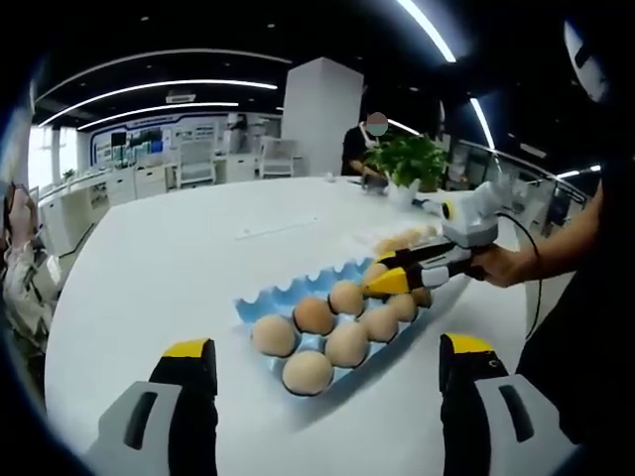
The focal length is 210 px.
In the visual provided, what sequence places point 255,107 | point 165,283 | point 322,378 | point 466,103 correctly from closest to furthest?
point 322,378 < point 165,283 < point 466,103 < point 255,107

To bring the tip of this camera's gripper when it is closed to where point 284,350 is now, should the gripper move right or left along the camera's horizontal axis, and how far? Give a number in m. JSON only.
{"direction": "left", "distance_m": 0.035}

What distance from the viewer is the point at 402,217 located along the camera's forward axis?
28.16 inches

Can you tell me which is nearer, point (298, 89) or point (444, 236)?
point (444, 236)

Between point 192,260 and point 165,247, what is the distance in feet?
0.339

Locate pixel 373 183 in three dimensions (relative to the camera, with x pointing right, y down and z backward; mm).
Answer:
(242, -288, -1004)

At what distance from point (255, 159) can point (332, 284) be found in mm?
2612

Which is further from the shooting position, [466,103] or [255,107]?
[255,107]

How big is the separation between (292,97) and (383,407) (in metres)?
4.197

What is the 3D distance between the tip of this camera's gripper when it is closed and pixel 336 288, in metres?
0.119

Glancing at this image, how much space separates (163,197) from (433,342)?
3.203 feet

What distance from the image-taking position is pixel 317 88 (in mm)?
2719

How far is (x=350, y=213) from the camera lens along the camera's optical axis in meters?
0.676

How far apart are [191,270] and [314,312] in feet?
0.815

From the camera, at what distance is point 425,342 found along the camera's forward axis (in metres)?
0.234

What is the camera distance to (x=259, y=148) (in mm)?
2721

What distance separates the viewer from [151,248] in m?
0.350

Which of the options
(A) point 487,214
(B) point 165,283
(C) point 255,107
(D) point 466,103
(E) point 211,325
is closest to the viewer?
(A) point 487,214

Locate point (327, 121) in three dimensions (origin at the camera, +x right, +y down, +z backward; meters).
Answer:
(0.049, -1.943, -3.014)

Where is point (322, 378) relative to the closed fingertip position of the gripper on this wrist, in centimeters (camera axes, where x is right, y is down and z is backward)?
(0.1, 6.2, -2.3)

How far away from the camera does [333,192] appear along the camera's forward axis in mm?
922

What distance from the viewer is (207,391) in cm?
5.7

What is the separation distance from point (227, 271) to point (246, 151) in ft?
10.783

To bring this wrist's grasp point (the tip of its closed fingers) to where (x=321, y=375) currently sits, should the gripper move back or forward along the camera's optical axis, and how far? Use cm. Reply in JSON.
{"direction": "forward", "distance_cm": 2.4}

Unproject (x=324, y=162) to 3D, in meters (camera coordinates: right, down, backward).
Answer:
(0.001, -1.294, -3.258)

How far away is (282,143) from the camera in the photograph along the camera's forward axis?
2670 millimetres
